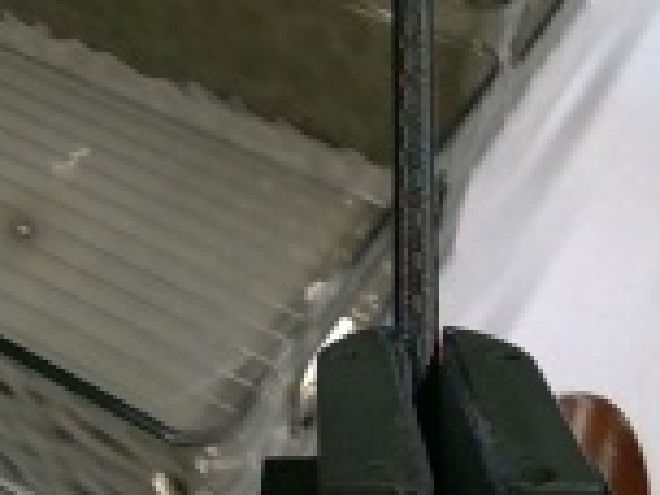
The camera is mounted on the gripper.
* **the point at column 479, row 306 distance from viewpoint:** 311 millimetres.
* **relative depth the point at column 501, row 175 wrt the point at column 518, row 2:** 55 millimetres.
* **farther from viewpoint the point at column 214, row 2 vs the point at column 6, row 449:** The point at column 214, row 2.
